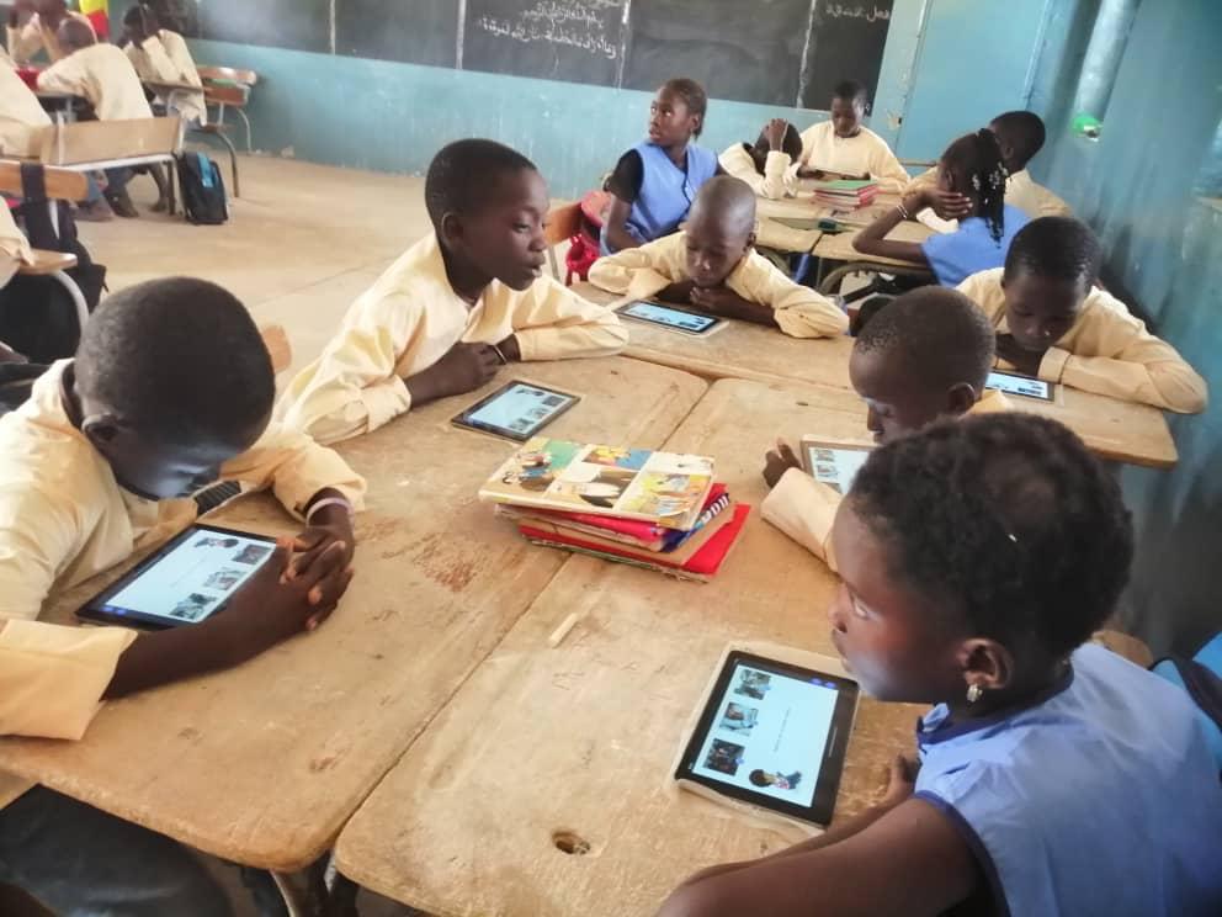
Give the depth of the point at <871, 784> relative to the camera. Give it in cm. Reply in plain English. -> The estimated depth of the point at <871, 784> from the camera is 120.8 cm.
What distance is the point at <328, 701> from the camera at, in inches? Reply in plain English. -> Seen from the camera, the point at <328, 701> lies at a depth of 49.1 in.
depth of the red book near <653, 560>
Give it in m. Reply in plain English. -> The distance between the lens and the red book near <653, 560> is 1.485 m.
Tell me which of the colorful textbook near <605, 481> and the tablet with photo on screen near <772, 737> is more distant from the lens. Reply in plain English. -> Comparing the colorful textbook near <605, 481> with the tablet with photo on screen near <772, 737>, the object at greater depth is the colorful textbook.
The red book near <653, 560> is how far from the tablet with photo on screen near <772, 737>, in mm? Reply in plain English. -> The Euclidean distance from the tablet with photo on screen near <772, 737> to the red book near <653, 560> measures 301 mm.
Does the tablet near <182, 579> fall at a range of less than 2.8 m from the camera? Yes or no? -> Yes
